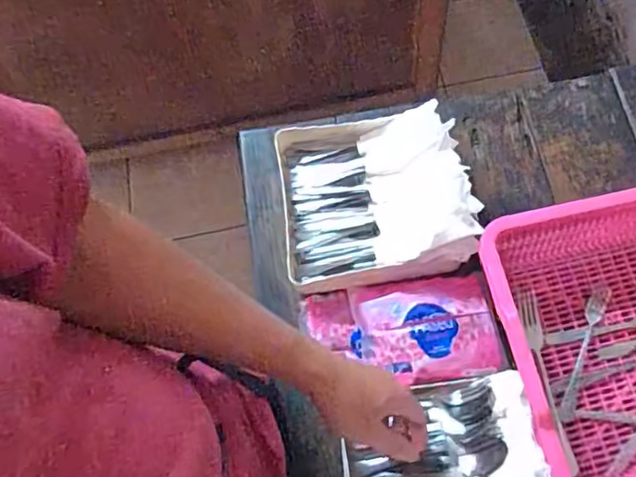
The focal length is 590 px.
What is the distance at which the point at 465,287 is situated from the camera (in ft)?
2.297

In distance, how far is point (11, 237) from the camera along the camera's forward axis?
31.8cm

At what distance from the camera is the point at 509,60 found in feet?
5.522

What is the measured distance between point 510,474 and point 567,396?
13.0 cm

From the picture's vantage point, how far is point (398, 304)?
70.5 cm

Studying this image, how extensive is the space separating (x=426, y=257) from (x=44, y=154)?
43.4 centimetres

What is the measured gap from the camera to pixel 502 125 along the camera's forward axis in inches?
31.64

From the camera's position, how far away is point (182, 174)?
153.4 cm

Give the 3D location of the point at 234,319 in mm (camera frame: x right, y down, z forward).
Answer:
(-61, 62, 478)

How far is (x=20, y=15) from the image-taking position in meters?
1.029

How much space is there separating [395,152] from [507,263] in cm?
19.7

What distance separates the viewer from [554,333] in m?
0.681

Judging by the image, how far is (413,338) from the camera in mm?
659

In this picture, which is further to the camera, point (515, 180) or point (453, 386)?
point (515, 180)

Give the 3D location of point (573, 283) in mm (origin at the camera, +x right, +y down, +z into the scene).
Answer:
(314, 54, 692)

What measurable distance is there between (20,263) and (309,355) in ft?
0.836

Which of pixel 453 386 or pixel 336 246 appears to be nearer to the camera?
pixel 453 386

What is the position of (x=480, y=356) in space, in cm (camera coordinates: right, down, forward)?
(18.9, 13.3, 66.7)

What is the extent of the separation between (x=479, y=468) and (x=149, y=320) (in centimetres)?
37.0

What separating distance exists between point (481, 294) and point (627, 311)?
0.177 metres
